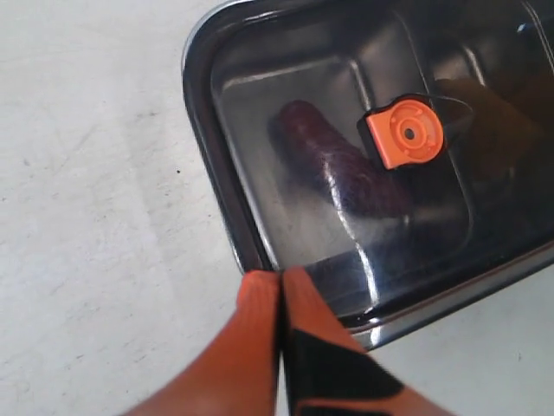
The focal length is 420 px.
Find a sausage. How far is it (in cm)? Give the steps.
Pixel: (333, 165)
Opposite edges: (278, 116), (393, 216)
Size in the image = √((393 - 278)² + (216 - 116)²) = 152 px
True size ≈ 9.1 cm
Distance = focal length · true size / size in the image = 420 · 9.1 / 152 = 25.1 cm
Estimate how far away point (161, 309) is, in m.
0.226
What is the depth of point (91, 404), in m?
0.212
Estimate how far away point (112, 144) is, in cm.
23.3
